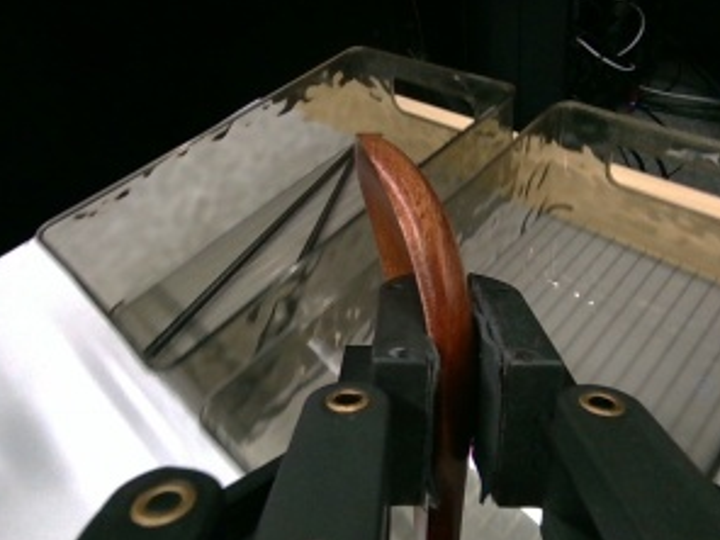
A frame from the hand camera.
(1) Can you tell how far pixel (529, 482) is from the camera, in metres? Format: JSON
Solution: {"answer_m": 0.074}
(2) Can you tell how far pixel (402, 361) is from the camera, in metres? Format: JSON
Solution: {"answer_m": 0.073}
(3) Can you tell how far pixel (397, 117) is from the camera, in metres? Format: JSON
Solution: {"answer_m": 0.430}
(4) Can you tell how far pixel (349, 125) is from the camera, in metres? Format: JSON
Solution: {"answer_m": 0.446}
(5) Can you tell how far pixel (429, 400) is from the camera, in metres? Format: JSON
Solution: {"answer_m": 0.074}
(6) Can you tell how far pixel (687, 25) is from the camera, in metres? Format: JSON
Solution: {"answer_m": 1.451}
